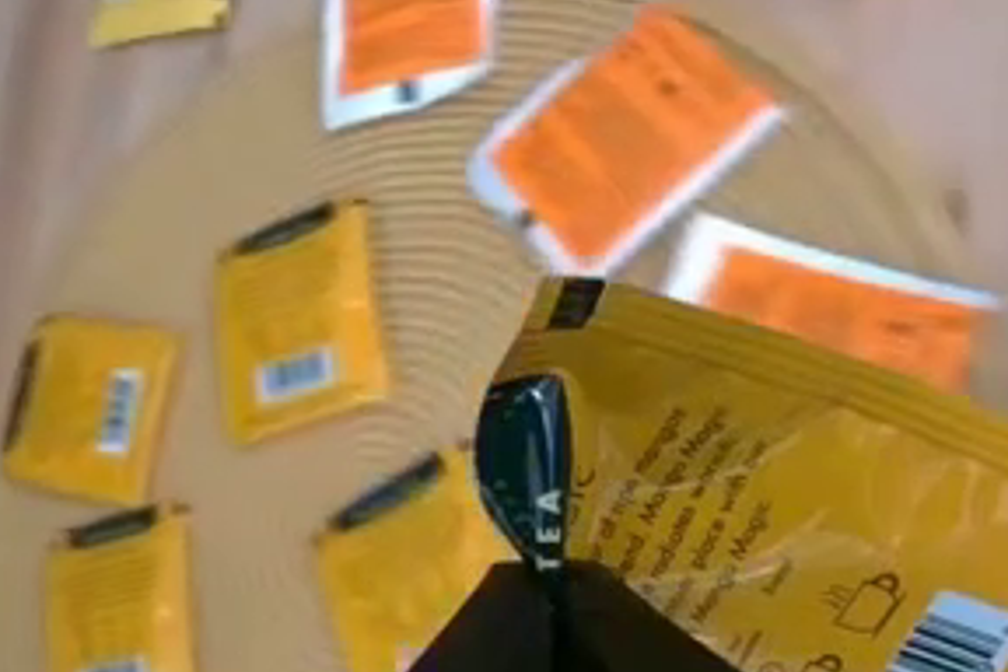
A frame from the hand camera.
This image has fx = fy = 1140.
**From this photo, how wide is the orange-red packet at <649, 117>?**
0.076 metres

**In the actual world, the yellow tea packet at <120, 593> is how far from the orange-red packet at <649, 117>?**
0.238 metres

**From this vantage point, how far off is the yellow tea packet at <120, 593>?**
0.396 metres

**Need depth of the orange-red packet at <649, 117> from the camera.**
0.336 metres

